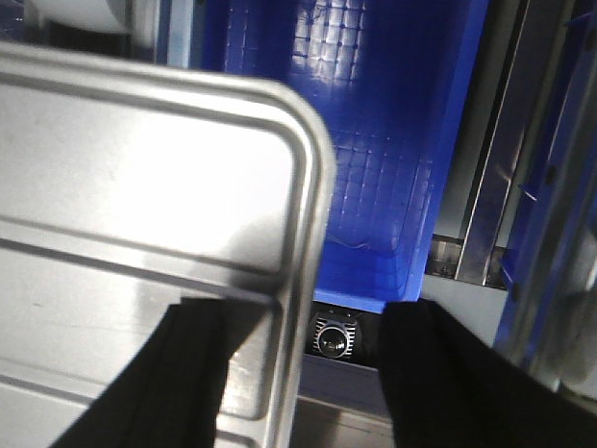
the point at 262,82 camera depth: 10.7 cm
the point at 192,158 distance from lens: 11.5 cm
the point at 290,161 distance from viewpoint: 11.5 cm
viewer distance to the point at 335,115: 64.8 cm
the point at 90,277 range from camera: 12.5 cm
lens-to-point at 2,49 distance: 11.5 cm
